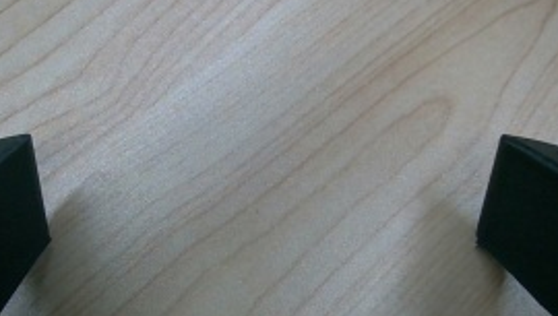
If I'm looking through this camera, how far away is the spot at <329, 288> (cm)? 9.4
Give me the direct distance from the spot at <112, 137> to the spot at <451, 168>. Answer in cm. 7.9
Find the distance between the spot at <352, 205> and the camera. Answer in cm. 10.2
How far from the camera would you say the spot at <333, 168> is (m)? 0.105
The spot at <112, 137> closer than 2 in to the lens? No
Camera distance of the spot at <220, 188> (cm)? 10.0
